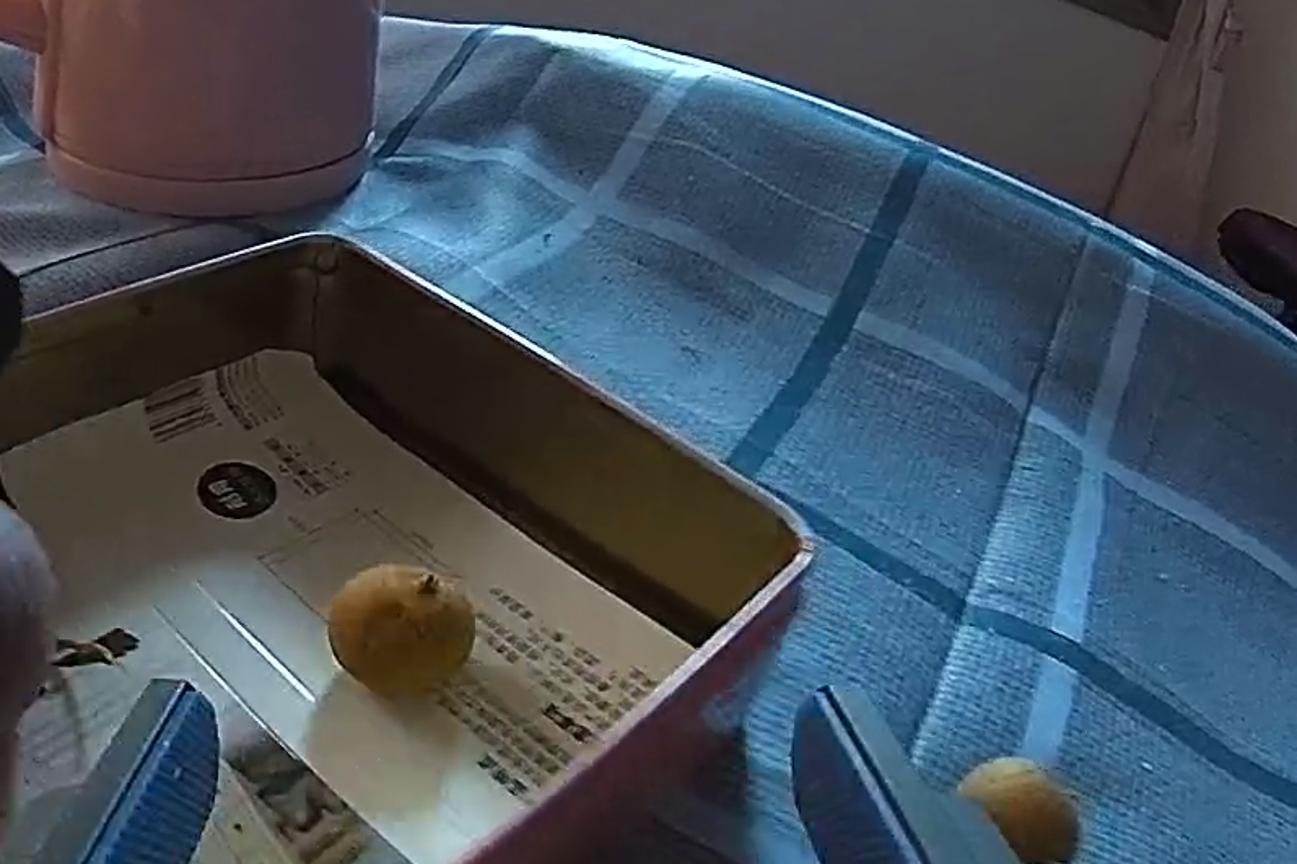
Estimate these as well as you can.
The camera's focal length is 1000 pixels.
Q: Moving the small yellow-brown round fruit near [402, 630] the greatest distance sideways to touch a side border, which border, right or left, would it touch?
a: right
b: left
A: a
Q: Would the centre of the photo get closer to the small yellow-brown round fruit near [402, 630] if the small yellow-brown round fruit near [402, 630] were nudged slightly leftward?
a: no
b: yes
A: a
